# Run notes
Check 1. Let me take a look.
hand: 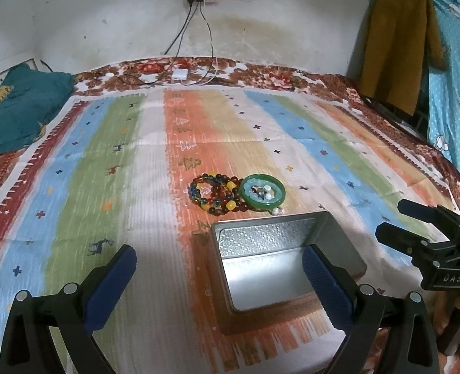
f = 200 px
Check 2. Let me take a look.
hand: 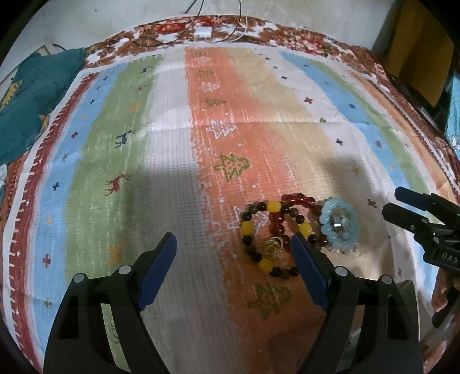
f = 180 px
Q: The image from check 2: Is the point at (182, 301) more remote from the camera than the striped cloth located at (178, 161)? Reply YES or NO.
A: NO
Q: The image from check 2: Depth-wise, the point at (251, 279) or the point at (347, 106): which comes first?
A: point at (251, 279)
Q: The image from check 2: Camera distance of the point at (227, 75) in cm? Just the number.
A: 32.6
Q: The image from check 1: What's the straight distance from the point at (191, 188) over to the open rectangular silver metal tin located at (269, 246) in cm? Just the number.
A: 14.5
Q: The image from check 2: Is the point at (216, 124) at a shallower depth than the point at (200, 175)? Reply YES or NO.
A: NO
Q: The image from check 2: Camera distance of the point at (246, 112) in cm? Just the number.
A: 26.0
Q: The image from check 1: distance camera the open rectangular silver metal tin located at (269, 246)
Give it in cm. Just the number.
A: 23.2
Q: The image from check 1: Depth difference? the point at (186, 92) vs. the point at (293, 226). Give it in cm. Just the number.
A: 45.2
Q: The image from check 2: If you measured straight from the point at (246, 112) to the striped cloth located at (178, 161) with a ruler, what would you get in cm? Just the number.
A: 13.6
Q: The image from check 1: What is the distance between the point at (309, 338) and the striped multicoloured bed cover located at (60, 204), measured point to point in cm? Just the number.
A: 38.9
